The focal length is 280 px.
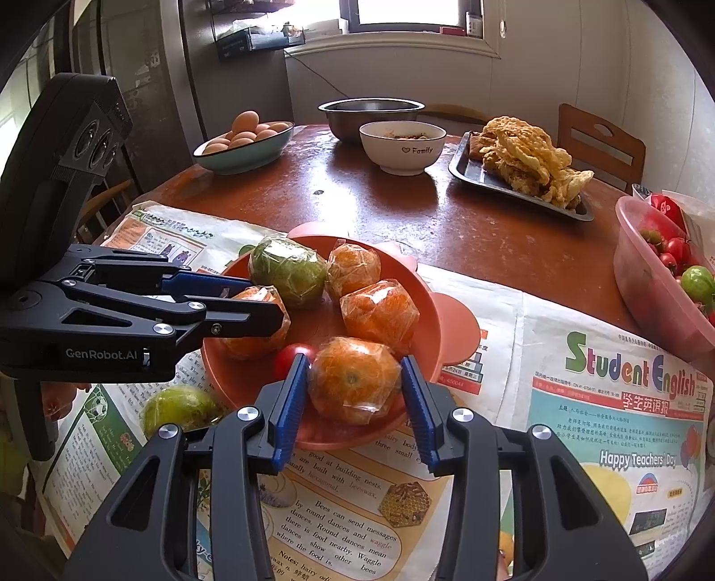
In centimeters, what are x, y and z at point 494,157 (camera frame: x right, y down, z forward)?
(20.0, -19.7, 32.1)

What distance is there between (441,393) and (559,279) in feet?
0.62

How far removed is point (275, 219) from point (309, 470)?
241 millimetres

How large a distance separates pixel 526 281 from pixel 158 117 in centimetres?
103.1

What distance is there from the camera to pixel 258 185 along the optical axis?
34.4cm

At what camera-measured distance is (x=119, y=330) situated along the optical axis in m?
0.06

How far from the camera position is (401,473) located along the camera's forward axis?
114 millimetres

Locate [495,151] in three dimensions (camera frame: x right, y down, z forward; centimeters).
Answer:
(18.8, -19.2, 29.5)

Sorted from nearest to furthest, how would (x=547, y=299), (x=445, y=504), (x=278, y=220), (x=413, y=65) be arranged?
1. (x=445, y=504)
2. (x=547, y=299)
3. (x=278, y=220)
4. (x=413, y=65)

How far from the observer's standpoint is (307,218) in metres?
0.27

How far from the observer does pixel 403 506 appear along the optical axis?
0.10m

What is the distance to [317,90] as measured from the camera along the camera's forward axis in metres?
0.97

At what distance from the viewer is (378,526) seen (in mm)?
96

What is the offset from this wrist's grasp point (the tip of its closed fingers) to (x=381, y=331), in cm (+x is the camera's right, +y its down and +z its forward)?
(1.2, -1.9, 0.3)

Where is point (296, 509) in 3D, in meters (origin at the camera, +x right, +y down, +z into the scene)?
(-0.029, 0.106, 0.102)

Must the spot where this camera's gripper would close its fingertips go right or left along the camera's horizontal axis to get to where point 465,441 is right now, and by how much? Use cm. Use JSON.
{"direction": "right", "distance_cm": 3.1}

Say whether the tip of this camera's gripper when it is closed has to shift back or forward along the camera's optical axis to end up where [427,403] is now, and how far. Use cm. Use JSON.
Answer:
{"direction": "back", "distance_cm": 4.4}

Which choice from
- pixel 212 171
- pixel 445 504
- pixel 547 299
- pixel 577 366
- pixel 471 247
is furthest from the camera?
pixel 212 171

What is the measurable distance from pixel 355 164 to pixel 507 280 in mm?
275

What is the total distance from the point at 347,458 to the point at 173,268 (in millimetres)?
145

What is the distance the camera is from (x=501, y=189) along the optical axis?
26.7 centimetres

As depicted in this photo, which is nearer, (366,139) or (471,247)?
(471,247)

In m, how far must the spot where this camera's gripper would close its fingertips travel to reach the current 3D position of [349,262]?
0.07

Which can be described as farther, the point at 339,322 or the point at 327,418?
the point at 339,322

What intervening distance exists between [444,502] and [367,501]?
3.8 centimetres

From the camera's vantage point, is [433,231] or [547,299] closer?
[547,299]

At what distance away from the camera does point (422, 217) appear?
26.2 cm
